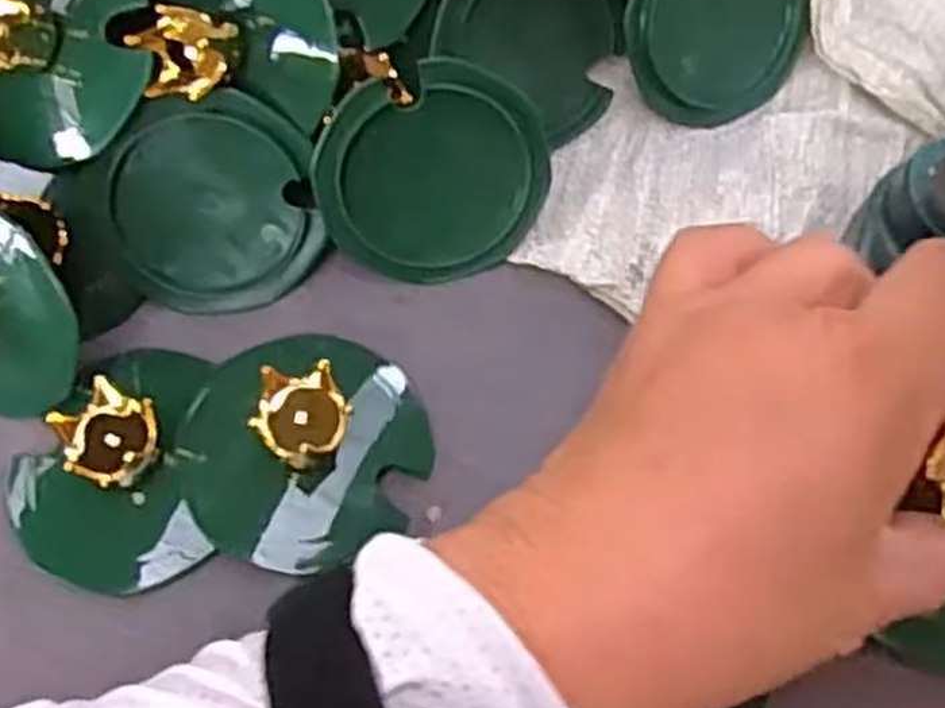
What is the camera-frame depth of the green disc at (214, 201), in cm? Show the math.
Opposite edges: (218, 89), (217, 314)
True size across the line of sight ≈ 7.3 cm
Size in the image = √((218 - 217)² + (314 - 89)²) = 225 px
Focal length ≈ 1060 px
Depth = focal length · true size / size in the image = 1060 · 7.3 / 225 = 34.4 cm
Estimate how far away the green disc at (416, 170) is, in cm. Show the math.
Opposite edges: (311, 169), (551, 169)
True size across the line of sight ≈ 7.9 cm
Size in the image = 551 - 311 = 240 px
Depth = focal length · true size / size in the image = 1060 · 7.9 / 240 = 34.9 cm
